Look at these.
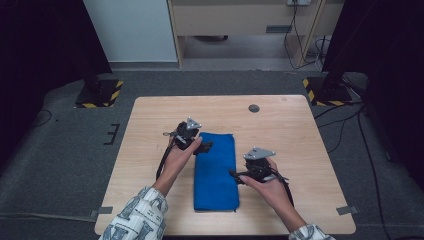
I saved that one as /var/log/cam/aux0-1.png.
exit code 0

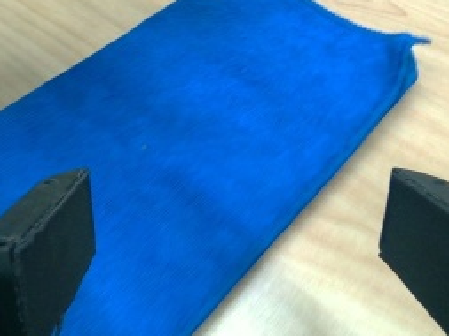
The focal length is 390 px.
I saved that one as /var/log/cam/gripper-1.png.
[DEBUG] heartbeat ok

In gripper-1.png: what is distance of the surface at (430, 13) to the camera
Its depth is about 9.9 in.
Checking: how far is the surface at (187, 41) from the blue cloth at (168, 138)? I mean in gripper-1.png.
Estimated: 2.9 in.
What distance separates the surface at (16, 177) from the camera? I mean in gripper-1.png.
7.1 in.
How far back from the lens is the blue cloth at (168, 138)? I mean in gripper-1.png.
The depth is 7.6 in.
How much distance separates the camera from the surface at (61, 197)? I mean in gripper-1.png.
It's 3.1 in away.
